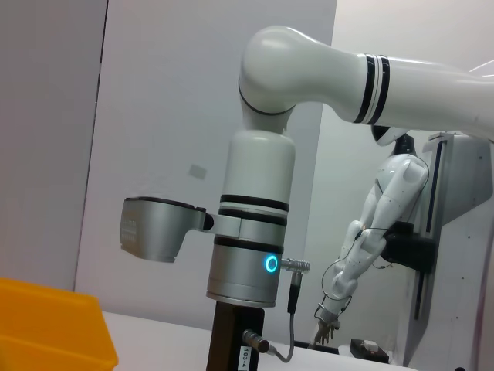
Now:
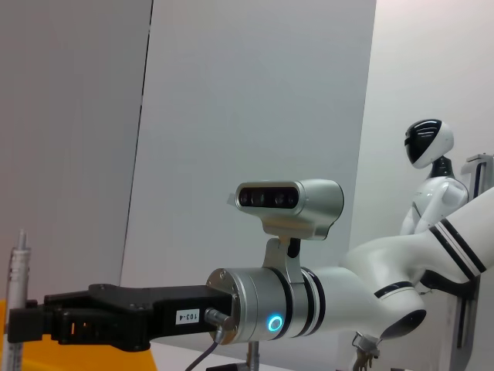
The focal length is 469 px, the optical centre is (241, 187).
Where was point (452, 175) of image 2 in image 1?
[414, 153]
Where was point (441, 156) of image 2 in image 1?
[404, 134]
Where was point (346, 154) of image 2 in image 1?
[308, 127]
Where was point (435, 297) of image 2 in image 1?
[394, 271]
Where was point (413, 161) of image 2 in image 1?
[377, 139]
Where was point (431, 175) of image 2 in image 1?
[393, 153]
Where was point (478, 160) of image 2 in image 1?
[439, 138]
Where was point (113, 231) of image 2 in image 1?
[70, 202]
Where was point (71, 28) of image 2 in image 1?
out of view
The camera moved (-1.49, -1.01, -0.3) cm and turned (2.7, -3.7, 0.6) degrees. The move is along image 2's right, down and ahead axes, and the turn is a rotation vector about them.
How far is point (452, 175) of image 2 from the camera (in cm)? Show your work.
Match in image 1: (414, 153)
Lens distortion: small
Without the rotation = (414, 153) rotated by (-2.7, 3.7, -0.6) degrees = (449, 173)
Disparity in x = 449 - 452 = -3 px, too small to triangulate
Depth by eye ≈ 198.7 cm
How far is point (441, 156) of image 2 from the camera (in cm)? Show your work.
Match in image 1: (404, 134)
Lens distortion: small
Without the rotation = (404, 134) rotated by (-2.7, 3.7, -0.6) degrees = (438, 153)
Disparity in x = 438 - 441 = -3 px, too small to triangulate
Depth by eye ≈ 200.3 cm
